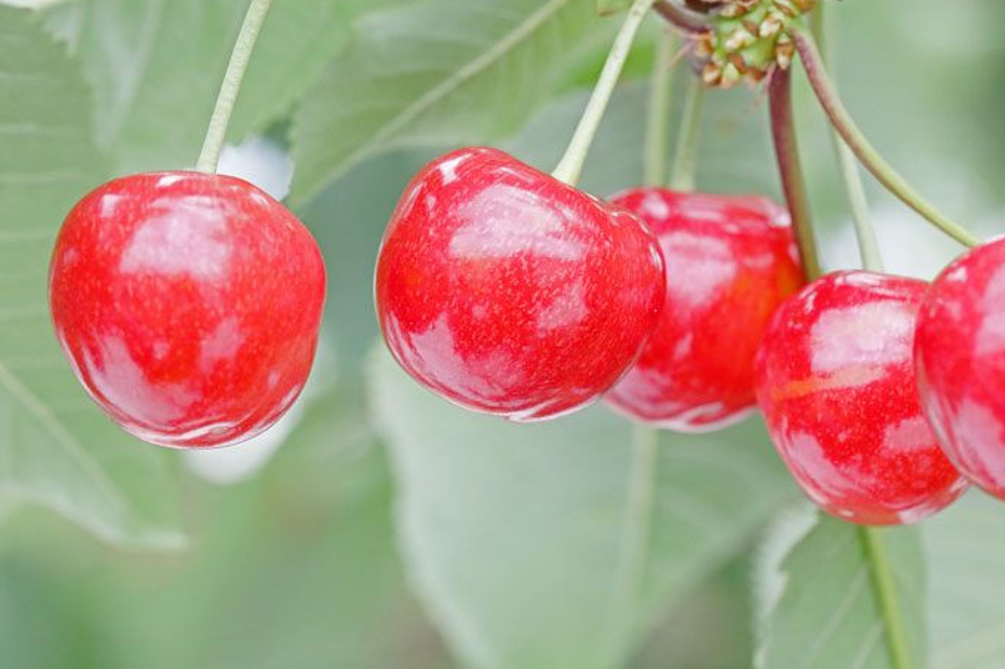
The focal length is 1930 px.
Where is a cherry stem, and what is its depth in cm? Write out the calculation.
Pixel: (851, 172)
Edges: (813, 9), (872, 270)
Size in the image = sqrt((872 - 813)**2 + (270 - 9)**2) = 268 px
Physical size ~ 2.5 cm
Depth = focal length * physical size / size in the image = 1930 * 2.5 / 268 = 18.0 cm
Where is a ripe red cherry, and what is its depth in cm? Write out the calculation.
Pixel: (515, 287)
Edges: (385, 234), (643, 341)
Size in the image = sqrt((643 - 385)**2 + (341 - 234)**2) = 279 px
Physical size ~ 2.2 cm
Depth = focal length * physical size / size in the image = 1930 * 2.2 / 279 = 15.2 cm
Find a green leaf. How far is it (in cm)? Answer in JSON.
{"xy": [455, 55], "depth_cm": 21.4}
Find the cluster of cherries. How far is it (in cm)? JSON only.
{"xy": [582, 326], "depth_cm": 15.4}
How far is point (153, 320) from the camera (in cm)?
15.0
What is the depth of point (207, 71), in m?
0.217
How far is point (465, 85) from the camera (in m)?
0.216
